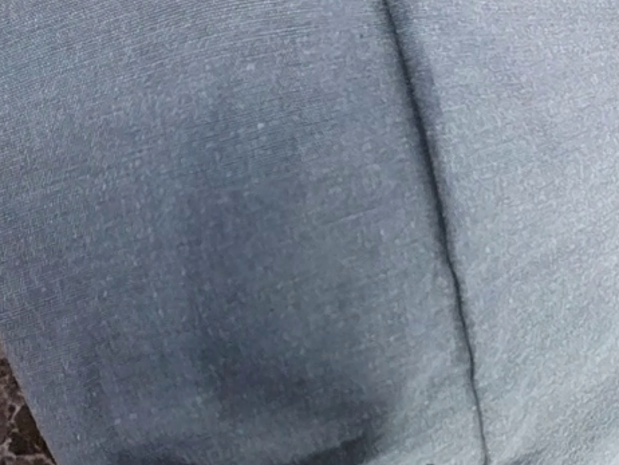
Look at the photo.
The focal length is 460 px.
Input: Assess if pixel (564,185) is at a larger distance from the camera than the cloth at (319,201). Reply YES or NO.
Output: YES
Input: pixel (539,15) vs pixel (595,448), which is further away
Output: Pixel (595,448)
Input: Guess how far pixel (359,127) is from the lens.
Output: Roughly 3.5 in
